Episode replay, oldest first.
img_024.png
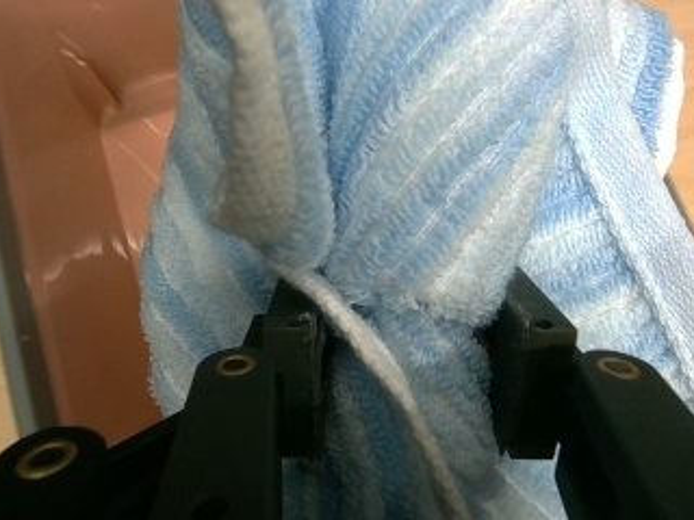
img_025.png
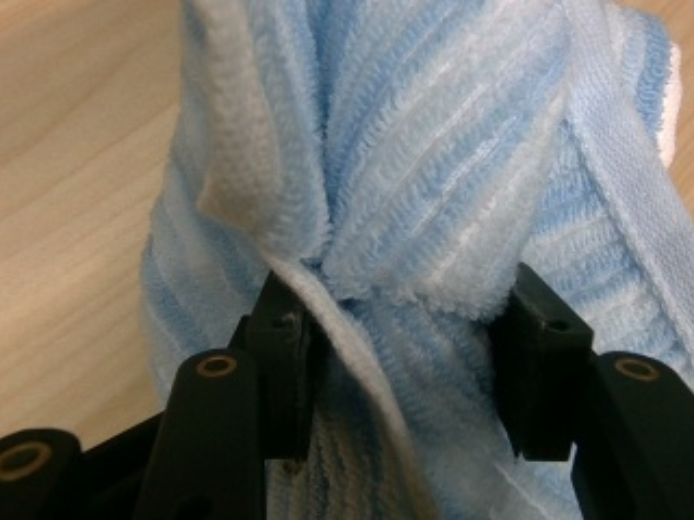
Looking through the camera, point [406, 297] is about 8.1 cm away.
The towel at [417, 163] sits 8.2 cm from the camera.
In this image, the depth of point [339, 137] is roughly 8.5 cm.
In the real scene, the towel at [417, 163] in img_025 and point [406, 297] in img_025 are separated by 2.4 cm, point to point.
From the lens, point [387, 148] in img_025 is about 8.3 cm away.
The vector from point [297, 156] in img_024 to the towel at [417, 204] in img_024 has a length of 2.2 cm.
